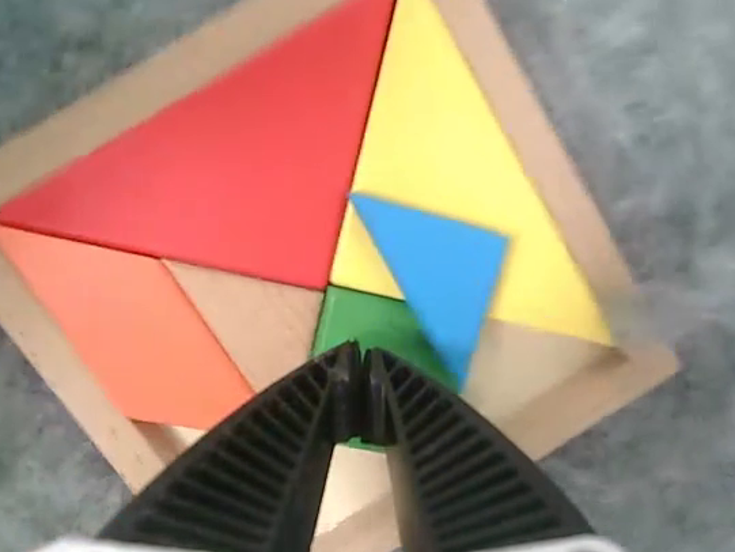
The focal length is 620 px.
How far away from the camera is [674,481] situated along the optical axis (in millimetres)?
164

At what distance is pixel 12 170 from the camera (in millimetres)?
126

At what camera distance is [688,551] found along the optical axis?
16.8 cm

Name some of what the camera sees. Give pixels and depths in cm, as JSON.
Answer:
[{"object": "small blue triangle", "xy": [440, 271], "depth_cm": 13.7}, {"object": "square wooden tray", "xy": [549, 182], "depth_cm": 13.8}, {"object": "red triangle", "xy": [243, 169], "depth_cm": 13.0}, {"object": "orange parallelogram", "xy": [121, 318], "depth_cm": 13.3}, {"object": "yellow triangle", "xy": [434, 142], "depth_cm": 13.3}]

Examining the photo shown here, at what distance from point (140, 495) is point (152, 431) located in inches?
2.27

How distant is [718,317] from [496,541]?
10.7 centimetres

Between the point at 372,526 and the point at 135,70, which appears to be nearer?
the point at 135,70

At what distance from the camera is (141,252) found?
131mm

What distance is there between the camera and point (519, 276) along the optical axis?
0.140 meters

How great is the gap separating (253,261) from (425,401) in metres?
0.049

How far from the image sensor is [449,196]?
135mm

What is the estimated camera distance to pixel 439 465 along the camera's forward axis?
0.093m

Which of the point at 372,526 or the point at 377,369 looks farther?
the point at 372,526

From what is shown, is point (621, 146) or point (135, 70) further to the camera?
point (621, 146)

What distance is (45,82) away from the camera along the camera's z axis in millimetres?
134

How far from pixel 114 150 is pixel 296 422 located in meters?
0.068

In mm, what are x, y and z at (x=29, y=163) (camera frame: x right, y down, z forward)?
(-68, -23, 126)

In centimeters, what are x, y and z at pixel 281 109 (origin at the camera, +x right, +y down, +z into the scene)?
(-1.8, -3.5, 12.9)
